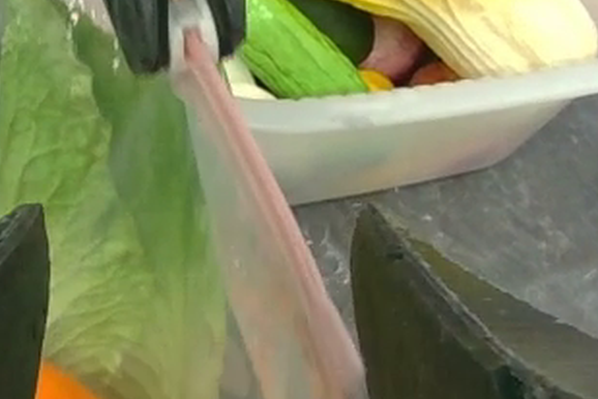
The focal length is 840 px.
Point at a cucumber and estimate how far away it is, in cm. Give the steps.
Pixel: (295, 59)
Opposite edges: (259, 79), (313, 25)
Apparent size = √((313 - 259)² + (79 - 25)²) = 76 px
Actual size ≈ 4.0 cm
Depth = focal length · actual size / apparent size = 840 · 4.0 / 76 = 44.2 cm
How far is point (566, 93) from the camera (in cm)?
40.6
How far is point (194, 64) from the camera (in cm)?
14.7
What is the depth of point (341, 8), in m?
0.486
